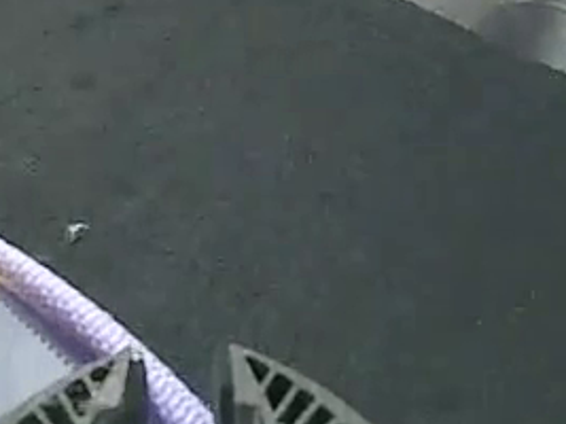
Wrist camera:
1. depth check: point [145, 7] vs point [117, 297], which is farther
Point [145, 7]
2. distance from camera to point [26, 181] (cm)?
About 37.5 centimeters
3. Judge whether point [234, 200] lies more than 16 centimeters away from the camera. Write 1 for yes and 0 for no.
1
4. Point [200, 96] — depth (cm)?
About 39.6 centimeters
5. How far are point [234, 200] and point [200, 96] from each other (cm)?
About 5.2 centimeters
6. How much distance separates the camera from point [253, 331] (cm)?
About 34.6 centimeters
